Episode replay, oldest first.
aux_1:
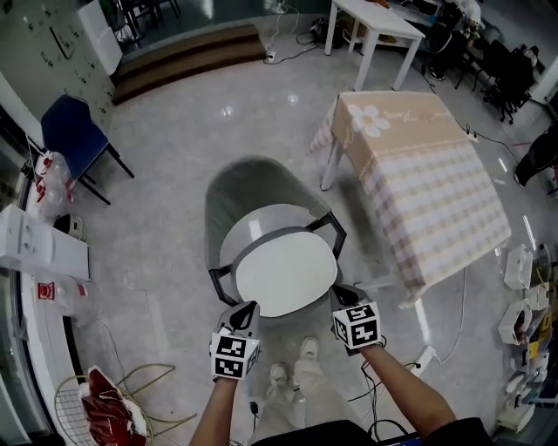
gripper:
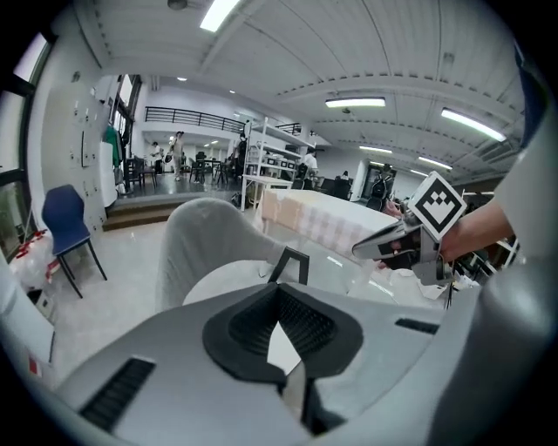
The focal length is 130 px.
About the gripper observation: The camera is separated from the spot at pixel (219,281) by 102.9 cm.
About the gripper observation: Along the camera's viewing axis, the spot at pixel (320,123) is 363.8 cm out.
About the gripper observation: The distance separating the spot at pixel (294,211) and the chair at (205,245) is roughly 46.6 cm.
